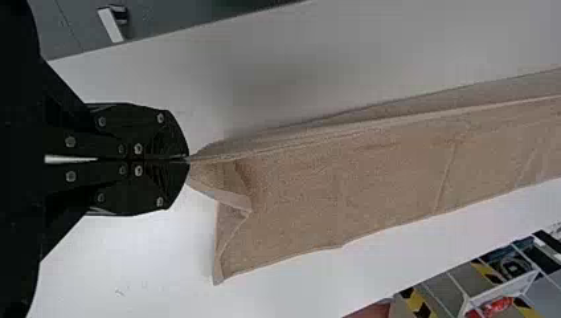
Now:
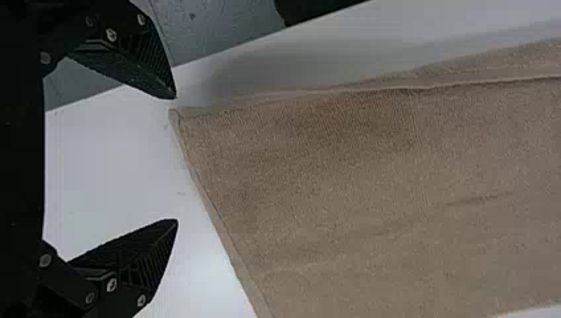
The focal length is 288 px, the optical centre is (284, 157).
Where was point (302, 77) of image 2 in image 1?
[212, 68]
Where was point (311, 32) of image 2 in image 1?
[219, 32]
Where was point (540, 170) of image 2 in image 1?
[384, 141]
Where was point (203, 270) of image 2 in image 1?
[126, 231]
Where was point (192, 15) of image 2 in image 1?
out of view
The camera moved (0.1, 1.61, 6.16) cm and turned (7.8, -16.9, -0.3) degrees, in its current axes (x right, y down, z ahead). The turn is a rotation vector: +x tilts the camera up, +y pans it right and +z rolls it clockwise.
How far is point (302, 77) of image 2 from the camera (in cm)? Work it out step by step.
Same point in image 1: (212, 68)
Lens distortion: small
Without the rotation = (212, 68) rotated by (-7.8, 16.9, 0.3) degrees = (300, 111)
Disparity in y = 111 - 77 = 34 px
Pixels from centre = 111 - 157 = -46 px
Depth = (focal length * move down - pixels from centre * move ahead) / disparity = (288 * 1.61 - (-46) * 6.16) / 34 = (463.68 - (-283.36)) / 34 = 747.04 / 34 = 22.0 cm
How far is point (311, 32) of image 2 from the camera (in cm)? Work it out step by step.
Same point in image 1: (219, 32)
Lens distortion: small
Without the rotation = (219, 32) rotated by (-7.8, 16.9, 0.3) degrees = (307, 78)
Disparity in y = 78 - 32 = 46 px
Pixels from centre = 78 - 157 = -79 px
Depth = (focal length * move down - pixels from centre * move ahead) / disparity = (288 * 1.61 - (-79) * 6.16) / 46 = (463.68 - (-486.64)) / 46 = 950.32 / 46 = 20.7 cm
